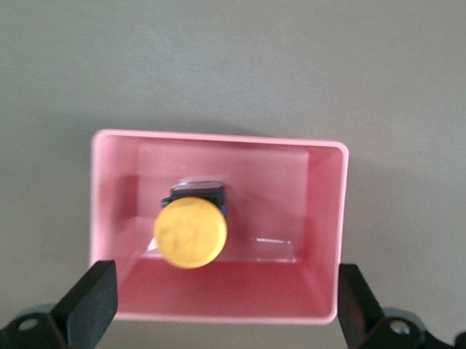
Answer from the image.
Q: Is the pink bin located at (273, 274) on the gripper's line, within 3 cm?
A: no
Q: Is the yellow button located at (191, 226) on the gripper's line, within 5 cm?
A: yes
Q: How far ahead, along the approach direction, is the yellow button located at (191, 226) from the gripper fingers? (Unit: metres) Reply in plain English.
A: For the fingertips to be even with the yellow button located at (191, 226), the arm must advance 0.042 m.
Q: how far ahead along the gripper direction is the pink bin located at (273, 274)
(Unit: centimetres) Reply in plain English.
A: The approach depth from the fingertips to the pink bin located at (273, 274) is about 10.8 cm.
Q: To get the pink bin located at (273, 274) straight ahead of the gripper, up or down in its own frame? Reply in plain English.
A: In the gripper's frame, the vertical direction toward the pink bin located at (273, 274) is down.
